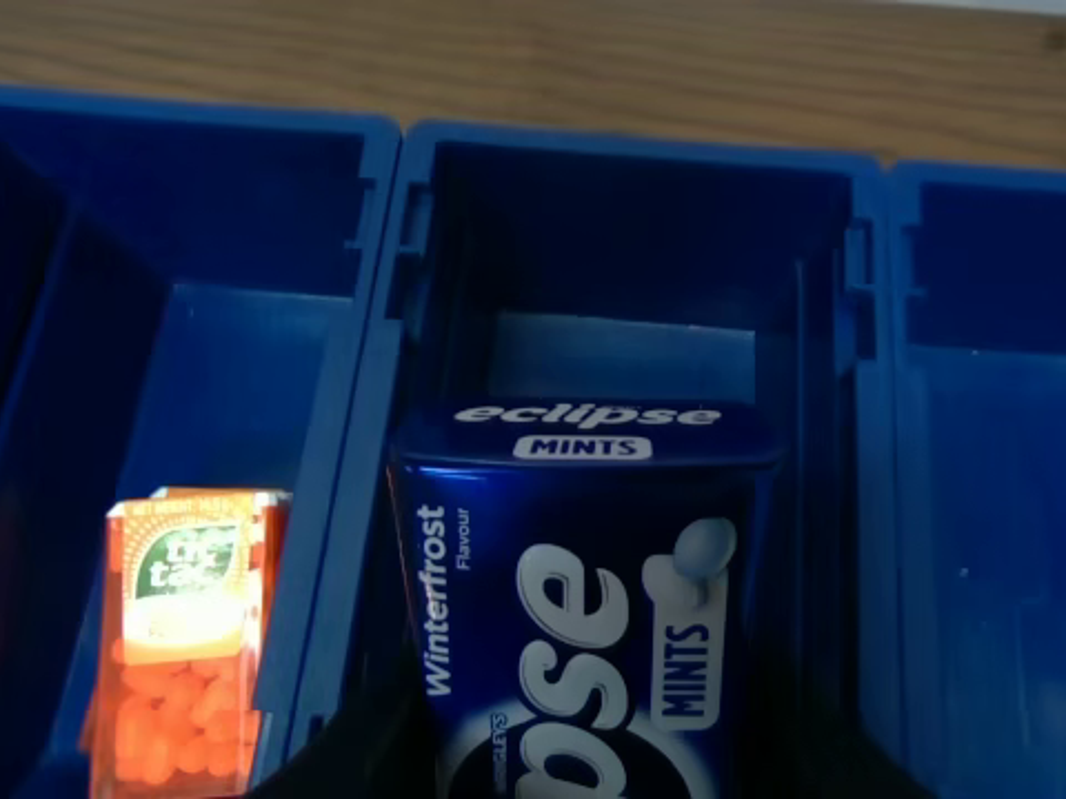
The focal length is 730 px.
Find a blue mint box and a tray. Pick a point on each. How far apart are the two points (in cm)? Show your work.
Blue mint box: pixel (567, 622), depth ≈ 6.5 cm
Tray: pixel (636, 152), depth ≈ 15.2 cm
Difference in the image plane ≈ 7.3 cm
Depth difference = 15.2 − 6.5 = 8.7 cm
Straight-line distance = √(difference in the image plane² + depth difference²) = √(7.3² + 8.7²) = 11.4 cm
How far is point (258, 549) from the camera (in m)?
0.158
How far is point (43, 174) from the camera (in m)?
0.165
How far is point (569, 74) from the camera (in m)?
0.254
